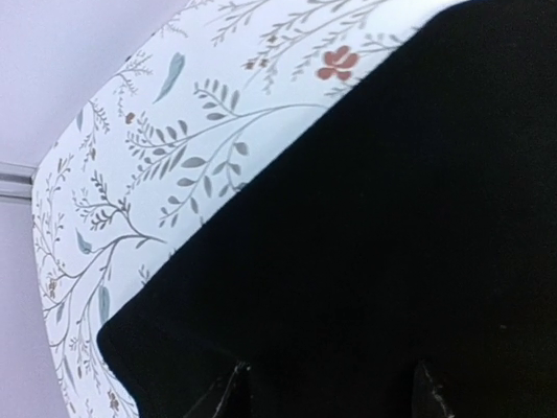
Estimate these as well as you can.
Operator: Align with the black fabric near [464, 219]: left or right?
Robot: Right
Operator: My camera shows the black fabric near [464, 219]; should I move up or down in this frame to point straight at it?
Robot: Up
